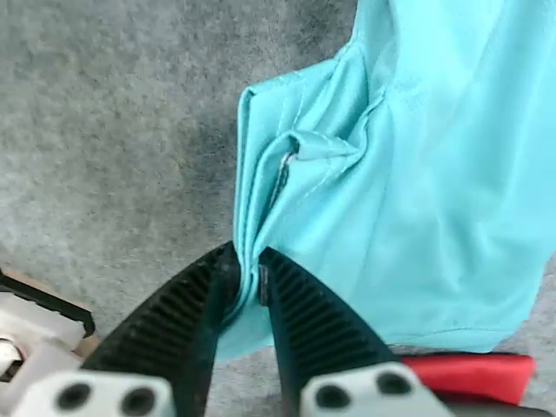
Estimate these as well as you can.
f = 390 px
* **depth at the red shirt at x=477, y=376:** 25.2 centimeters
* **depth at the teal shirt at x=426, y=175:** 18.2 centimeters
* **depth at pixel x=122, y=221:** 21.8 centimeters
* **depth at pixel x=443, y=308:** 21.6 centimeters
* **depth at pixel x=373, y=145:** 16.2 centimeters
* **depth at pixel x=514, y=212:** 18.9 centimeters
